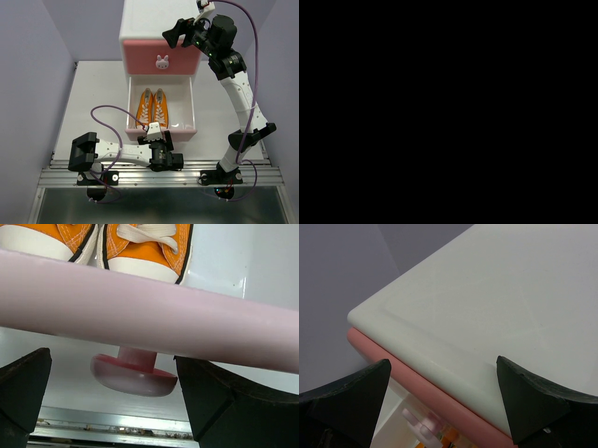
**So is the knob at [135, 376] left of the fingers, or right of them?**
right

